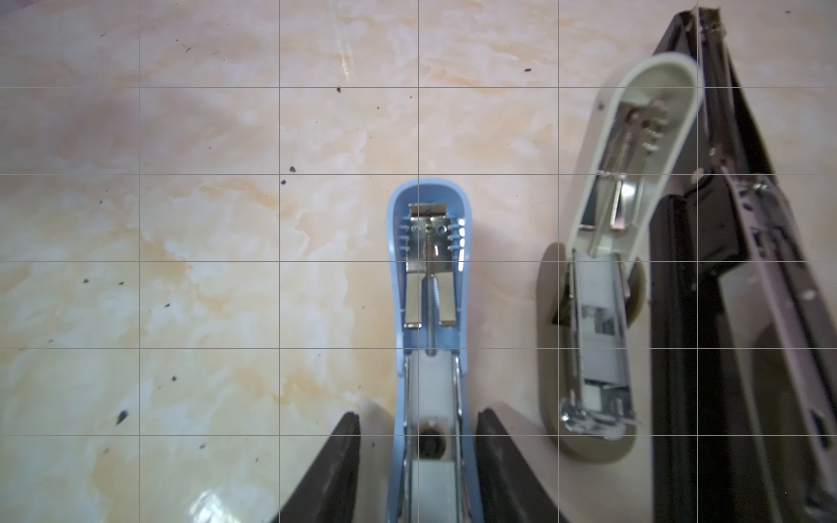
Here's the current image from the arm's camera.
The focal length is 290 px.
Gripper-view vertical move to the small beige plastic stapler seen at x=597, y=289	up
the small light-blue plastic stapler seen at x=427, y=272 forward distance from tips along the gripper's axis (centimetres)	3.1
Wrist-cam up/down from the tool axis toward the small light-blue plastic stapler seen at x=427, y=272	up
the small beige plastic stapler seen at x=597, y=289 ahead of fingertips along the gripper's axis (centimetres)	2.1
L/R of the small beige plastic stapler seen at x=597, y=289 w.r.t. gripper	right
